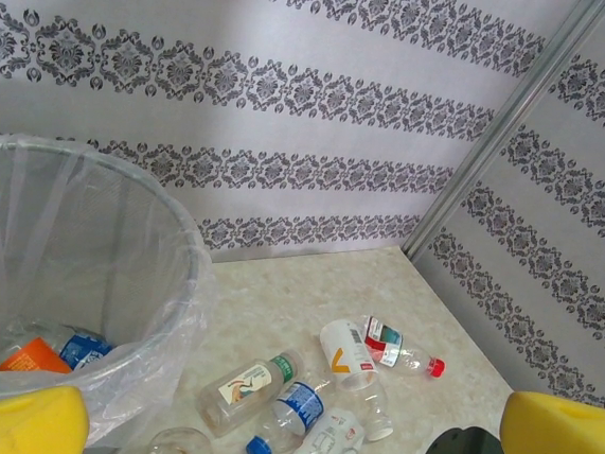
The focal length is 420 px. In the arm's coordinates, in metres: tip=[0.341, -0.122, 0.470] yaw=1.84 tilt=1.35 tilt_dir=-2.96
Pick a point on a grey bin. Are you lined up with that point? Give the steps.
Grey bin: at (72, 239)
Going straight down, the gripper lands: below the picture
Error right in the picture ≈ -0.158 m
Error up in the picture ≈ 0.318 m
Picture right, in the arm's axes = (cos(yaw), sin(yaw)) = (cos(1.84), sin(1.84)) = (-0.266, 0.964)
Picture up, in the arm's axes = (-sin(yaw), cos(yaw)) = (-0.964, -0.266)
Move = error right · picture right + error up · picture up = -0.158 · (-0.266, 0.964) + 0.318 · (-0.964, -0.266) = (-0.265, -0.237) m
Target = tip + move = (0.341, -0.122) + (-0.265, -0.237) = (0.076, -0.359) m
Length of the move = √((-0.265)² + (-0.237)²) = 0.356 m
Lined up (within 0.02 m)? 0.356 ≥ 0.02, so no
